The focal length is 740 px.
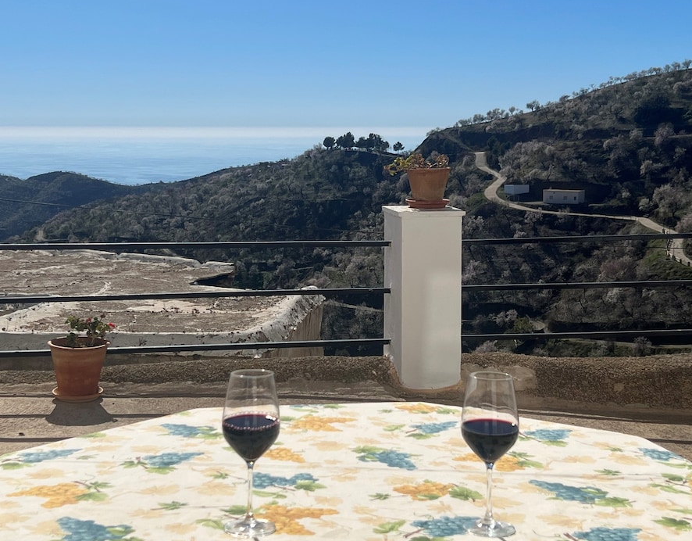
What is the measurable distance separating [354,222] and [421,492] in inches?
708

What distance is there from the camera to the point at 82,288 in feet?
20.3

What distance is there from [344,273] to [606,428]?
12.2m

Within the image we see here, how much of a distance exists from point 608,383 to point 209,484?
320 centimetres

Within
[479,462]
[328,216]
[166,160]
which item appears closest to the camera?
[479,462]

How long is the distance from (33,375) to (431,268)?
90.9 inches

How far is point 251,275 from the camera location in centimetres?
1365

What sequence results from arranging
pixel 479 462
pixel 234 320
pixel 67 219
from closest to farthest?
1. pixel 479 462
2. pixel 234 320
3. pixel 67 219

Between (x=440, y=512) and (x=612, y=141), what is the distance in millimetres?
30281

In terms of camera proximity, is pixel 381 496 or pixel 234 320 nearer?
pixel 381 496

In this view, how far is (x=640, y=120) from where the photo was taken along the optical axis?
3033cm

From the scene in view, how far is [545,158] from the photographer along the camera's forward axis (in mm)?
28901

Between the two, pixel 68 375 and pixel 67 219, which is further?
pixel 67 219

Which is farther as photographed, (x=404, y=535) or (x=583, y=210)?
(x=583, y=210)

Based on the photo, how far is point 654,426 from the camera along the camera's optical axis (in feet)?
11.4

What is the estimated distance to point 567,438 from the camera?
54.1 inches

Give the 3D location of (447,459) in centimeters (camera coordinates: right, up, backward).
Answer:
(17, -32, -124)

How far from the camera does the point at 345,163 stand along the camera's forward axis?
22866 millimetres

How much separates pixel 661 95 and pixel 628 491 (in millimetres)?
33871

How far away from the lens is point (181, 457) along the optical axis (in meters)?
1.24

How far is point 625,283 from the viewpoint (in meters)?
3.82

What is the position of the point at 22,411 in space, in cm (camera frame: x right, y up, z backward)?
(-158, -69, -370)

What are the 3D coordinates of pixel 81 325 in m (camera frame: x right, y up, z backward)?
(-1.39, -0.29, -3.96)
